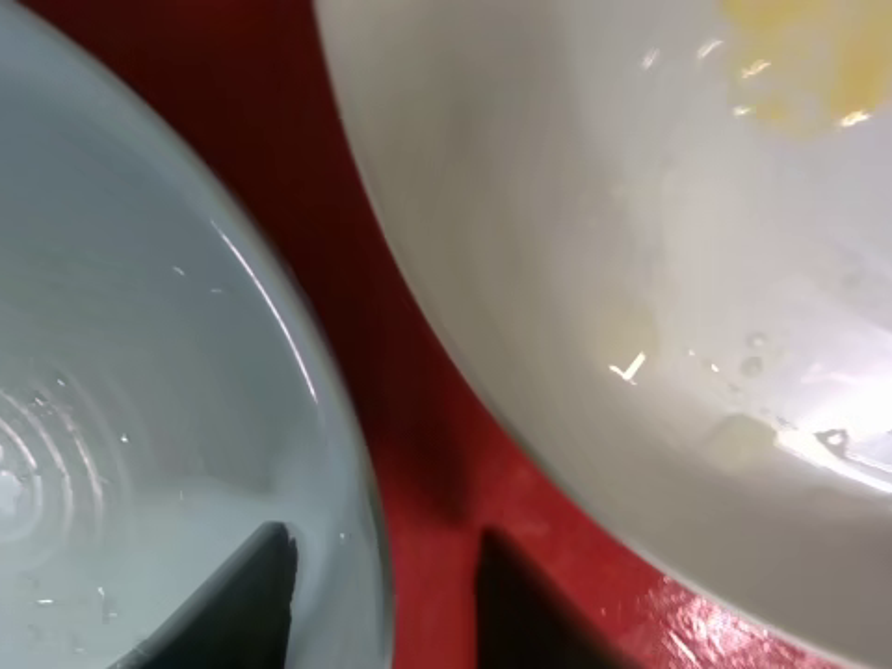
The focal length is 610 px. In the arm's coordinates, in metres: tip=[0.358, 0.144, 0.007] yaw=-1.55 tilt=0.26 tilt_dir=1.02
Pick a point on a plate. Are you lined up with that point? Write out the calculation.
Plate: pixel (671, 175)
Going straight down, the gripper lands at: (394, 510)
Gap right in the picture ≈ 0.037 m
Gap up in the picture ≈ 0.057 m
Picture right, in the arm's axes = (cos(yaw), sin(yaw)) = (cos(-1.55), sin(-1.55)) = (0.021, -1.000)
Picture up, in the arm's axes = (-sin(yaw), cos(yaw)) = (1.000, 0.021)
Move = gap right × picture right + gap up × picture up = 0.037 × (0.021, -1.000) + 0.057 × (1.000, 0.021) = (0.058, -0.036) m
New position = tip + move = (0.358, 0.144) + (0.058, -0.036) = (0.416, 0.108) m
Length of the move = √(0.058² + (-0.036)²) = 0.068 m
Lined up (within 0.02 m)? 0.068 ≥ 0.02, so no
